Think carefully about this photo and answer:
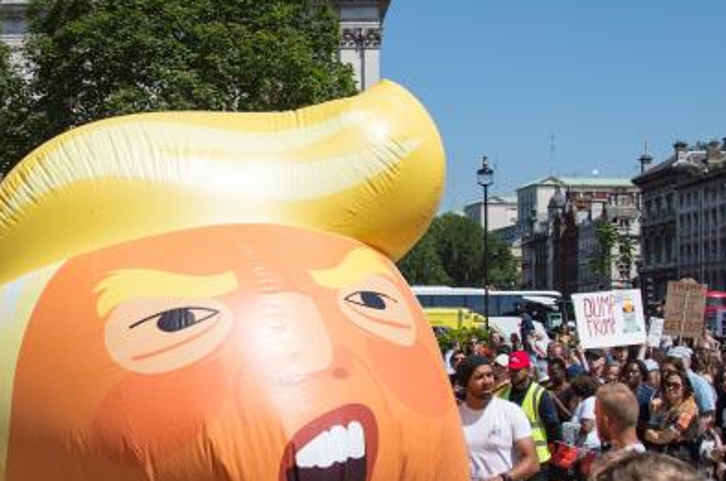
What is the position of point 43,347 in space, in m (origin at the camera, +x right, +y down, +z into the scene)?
(-1.58, 0.52, 5.81)

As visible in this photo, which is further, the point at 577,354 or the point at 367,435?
the point at 577,354

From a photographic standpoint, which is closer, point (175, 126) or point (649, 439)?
point (175, 126)

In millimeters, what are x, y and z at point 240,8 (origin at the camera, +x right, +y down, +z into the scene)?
(-3718, -6923, 36581)

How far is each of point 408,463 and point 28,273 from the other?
2.32 meters

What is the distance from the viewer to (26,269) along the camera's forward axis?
253 inches

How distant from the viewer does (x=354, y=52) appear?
5816cm

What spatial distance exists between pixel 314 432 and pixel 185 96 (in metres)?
29.9

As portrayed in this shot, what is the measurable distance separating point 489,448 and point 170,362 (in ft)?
10.1

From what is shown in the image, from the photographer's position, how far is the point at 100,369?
554cm

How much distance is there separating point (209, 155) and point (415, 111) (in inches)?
49.5

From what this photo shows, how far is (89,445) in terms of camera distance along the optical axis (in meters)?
5.44

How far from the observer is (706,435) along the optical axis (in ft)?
39.5

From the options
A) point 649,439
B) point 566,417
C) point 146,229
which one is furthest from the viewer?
point 566,417

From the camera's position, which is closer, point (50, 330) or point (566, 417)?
point (50, 330)

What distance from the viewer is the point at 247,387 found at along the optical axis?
5299mm

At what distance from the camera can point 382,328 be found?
6006 millimetres

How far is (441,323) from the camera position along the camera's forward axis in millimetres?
39370

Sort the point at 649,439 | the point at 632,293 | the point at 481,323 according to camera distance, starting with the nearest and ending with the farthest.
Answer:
the point at 649,439 < the point at 632,293 < the point at 481,323

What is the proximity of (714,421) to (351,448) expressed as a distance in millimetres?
8568

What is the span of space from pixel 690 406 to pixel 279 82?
25.3 m

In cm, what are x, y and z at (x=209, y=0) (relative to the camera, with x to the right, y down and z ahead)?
(-459, -705, 3601)

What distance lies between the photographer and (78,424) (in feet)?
18.0
